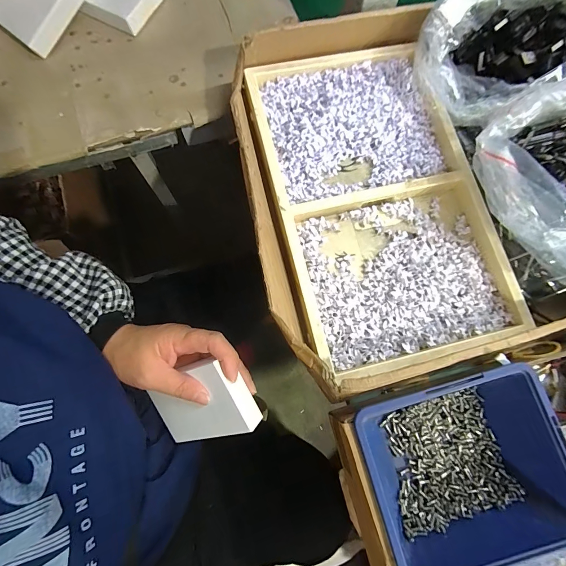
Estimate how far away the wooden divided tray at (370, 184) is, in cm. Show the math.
Edge pixels: (335, 54), (427, 362)
True size ≈ 30.9 cm
Size in pixels = √((427 − 335)² + (362 − 54)²) = 321 px
Focal length ≈ 320 px
Depth = focal length × true size ÷ size in pixels = 320 × 30.9 ÷ 321 = 30.8 cm
